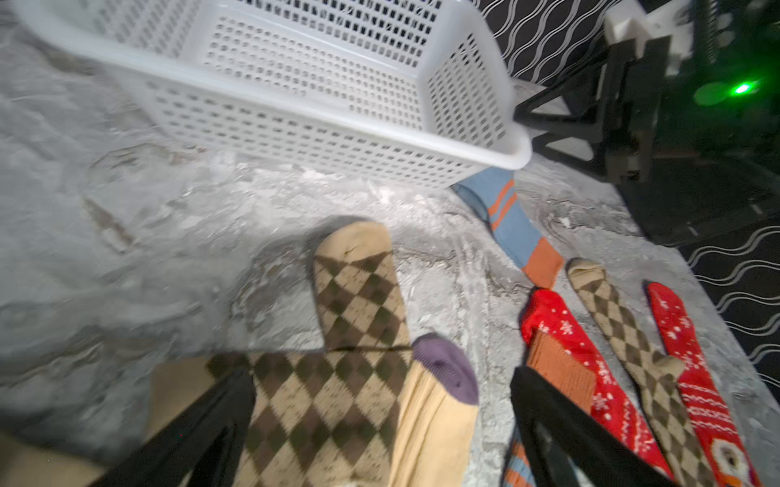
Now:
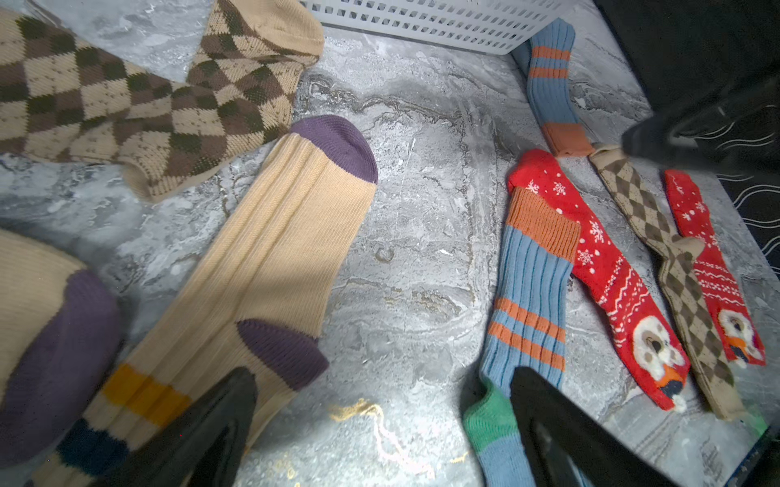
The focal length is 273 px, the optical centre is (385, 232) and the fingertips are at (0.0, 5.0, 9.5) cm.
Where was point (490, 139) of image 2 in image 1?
[483, 276]
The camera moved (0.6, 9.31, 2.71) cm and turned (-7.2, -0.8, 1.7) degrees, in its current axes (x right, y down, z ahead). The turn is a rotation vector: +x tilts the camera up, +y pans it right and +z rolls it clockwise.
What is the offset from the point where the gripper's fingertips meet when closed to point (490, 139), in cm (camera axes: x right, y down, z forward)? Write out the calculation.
Same point in image 1: (483, 276)
Lens distortion: small, but non-square pixels can throw off triangulation
Depth ~ 28.0 cm
Right of the camera ~ 10.9 cm
Down from the camera ~ -8.9 cm
Offset = (right, down, depth) - fingertips = (10.9, -8.9, 28.0) - (0.0, 5.0, 9.5) = (10.9, -13.9, 18.5) cm
Would the fingertips close on that exact spot? no
